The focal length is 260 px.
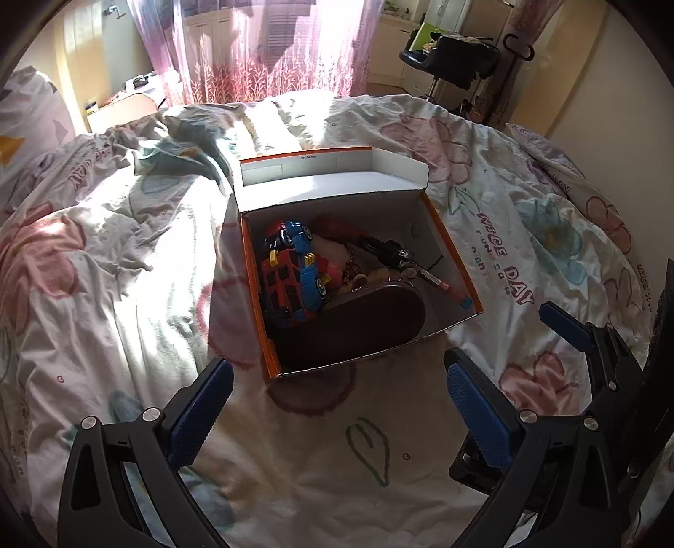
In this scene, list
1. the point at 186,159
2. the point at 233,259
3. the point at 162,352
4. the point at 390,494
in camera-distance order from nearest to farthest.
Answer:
the point at 390,494 < the point at 162,352 < the point at 233,259 < the point at 186,159

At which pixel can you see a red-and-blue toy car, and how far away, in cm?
(295, 274), 23.3 cm

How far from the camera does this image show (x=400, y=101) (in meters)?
0.54

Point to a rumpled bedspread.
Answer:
[105, 274]

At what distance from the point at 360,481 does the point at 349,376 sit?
0.13 meters

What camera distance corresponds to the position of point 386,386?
0.934ft

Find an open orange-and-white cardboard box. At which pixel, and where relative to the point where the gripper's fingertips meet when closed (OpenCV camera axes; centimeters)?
(455, 261), offset (13.8, -6.2, 15.0)

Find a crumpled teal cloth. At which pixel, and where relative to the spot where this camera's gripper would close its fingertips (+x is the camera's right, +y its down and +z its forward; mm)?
[181,152], offset (-312, -301, 272)

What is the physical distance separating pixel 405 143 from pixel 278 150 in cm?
26.1

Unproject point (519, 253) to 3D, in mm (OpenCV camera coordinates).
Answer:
(336, -58, 392)

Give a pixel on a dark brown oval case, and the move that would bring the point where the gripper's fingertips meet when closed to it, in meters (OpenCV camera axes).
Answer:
(358, 321), offset (0.019, -0.003, 0.101)

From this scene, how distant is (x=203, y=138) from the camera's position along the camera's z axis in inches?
16.27

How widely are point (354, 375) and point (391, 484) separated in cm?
14.0

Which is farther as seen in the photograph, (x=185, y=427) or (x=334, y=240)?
(x=334, y=240)

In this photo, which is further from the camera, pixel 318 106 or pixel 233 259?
pixel 318 106

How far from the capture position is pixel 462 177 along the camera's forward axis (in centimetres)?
48.0

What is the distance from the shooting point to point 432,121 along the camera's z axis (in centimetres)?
51.4

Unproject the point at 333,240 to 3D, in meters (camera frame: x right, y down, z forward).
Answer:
(-0.004, -0.052, 0.297)

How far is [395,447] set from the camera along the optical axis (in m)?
0.25

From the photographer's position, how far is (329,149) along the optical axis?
40.1 centimetres

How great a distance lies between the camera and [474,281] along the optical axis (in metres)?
0.35

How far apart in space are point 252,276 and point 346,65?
45.87 inches
